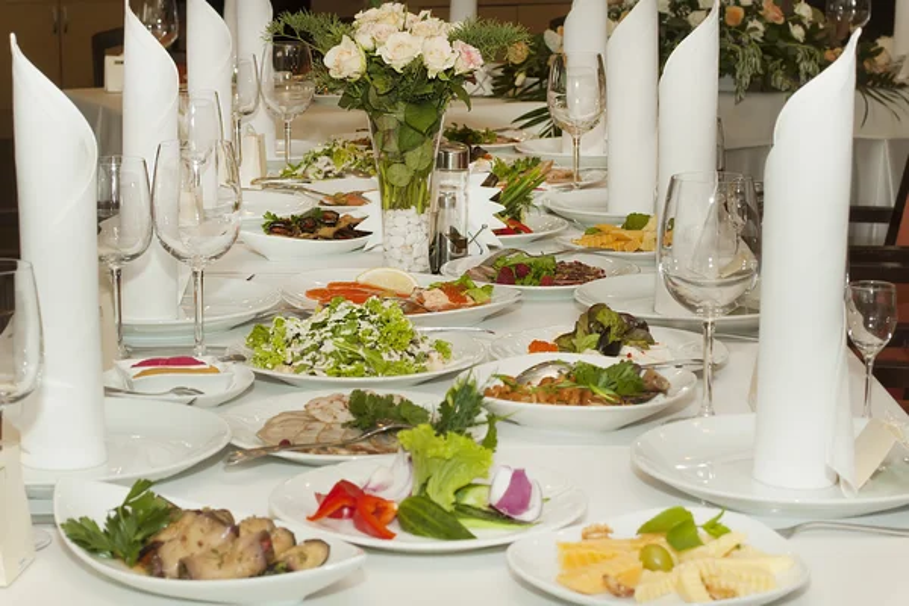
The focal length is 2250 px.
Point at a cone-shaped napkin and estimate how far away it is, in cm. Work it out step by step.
Pixel: (805, 285)
Edge pixels: (796, 485), (859, 31)
Span in pixels = sqrt((859 - 796)**2 + (485 - 31)**2) = 458 px
True span ~ 35.7 cm
Distance = focal length * true span / span in pixels = 2250 * 35.7 / 458 = 175.4 cm
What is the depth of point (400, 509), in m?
1.641
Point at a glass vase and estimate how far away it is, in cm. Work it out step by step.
Pixel: (406, 179)
Edge pixels: (405, 270), (408, 103)
Span in pixels = sqrt((408 - 405)**2 + (270 - 103)**2) = 167 px
True span ~ 19.4 cm
Distance = focal length * true span / span in pixels = 2250 * 19.4 / 167 = 261.4 cm
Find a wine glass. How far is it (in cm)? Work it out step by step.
Pixel: (708, 252)
Edge pixels: (705, 415), (711, 173)
Span in pixels = sqrt((711 - 705)**2 + (415 - 173)**2) = 242 px
True span ~ 20.7 cm
Distance = focal length * true span / span in pixels = 2250 * 20.7 / 242 = 192.5 cm
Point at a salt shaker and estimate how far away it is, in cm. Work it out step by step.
Pixel: (449, 205)
Edge pixels: (437, 273), (455, 143)
Span in pixels = sqrt((455 - 437)**2 + (273 - 143)**2) = 131 px
True span ~ 15.6 cm
Distance = focal length * true span / span in pixels = 2250 * 15.6 / 131 = 267.9 cm
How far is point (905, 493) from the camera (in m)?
1.718
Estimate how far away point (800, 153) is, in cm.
173.8
